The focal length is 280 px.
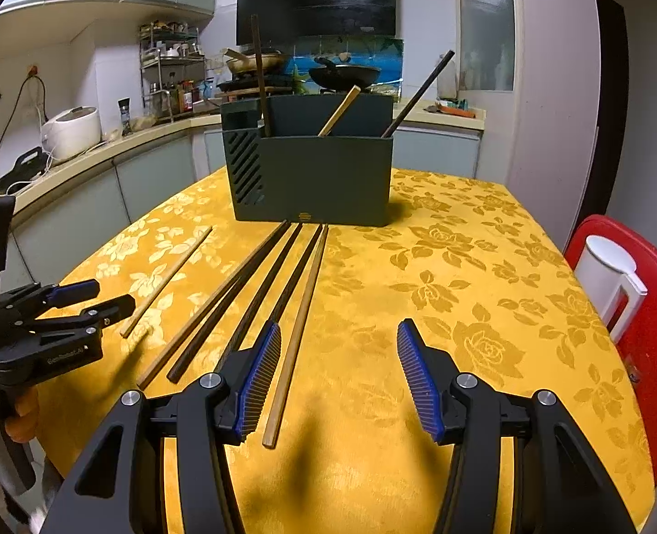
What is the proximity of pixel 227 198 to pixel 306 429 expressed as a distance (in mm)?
405

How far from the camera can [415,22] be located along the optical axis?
3.295 feet

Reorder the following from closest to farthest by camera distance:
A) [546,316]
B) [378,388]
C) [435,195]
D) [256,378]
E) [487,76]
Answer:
[256,378] → [378,388] → [546,316] → [435,195] → [487,76]

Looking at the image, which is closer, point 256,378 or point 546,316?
point 256,378

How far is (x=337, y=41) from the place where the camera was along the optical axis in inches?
45.45

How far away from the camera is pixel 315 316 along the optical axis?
0.748 feet

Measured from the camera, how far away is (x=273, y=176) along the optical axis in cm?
33.3

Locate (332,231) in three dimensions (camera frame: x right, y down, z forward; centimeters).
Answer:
(0.5, -4.3, 34.5)

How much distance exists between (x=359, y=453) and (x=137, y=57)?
171.0cm

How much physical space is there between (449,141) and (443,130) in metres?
0.046

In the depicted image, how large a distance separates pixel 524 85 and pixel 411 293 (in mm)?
722

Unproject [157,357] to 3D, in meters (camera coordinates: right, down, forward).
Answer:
(-0.134, 0.071, 0.183)

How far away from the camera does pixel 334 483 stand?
11.9 cm

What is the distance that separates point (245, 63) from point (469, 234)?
3.976ft

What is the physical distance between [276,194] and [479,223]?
28.6cm

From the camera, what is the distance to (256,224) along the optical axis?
0.368m

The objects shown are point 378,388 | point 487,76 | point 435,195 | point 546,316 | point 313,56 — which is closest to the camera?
point 378,388

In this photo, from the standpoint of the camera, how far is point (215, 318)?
0.220m

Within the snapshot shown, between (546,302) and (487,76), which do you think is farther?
(487,76)

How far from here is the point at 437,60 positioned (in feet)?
3.645

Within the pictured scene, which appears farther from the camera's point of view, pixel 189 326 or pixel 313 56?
pixel 313 56

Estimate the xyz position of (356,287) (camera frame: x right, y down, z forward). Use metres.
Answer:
(0.025, 0.019, 0.256)

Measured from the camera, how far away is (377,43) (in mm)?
1124
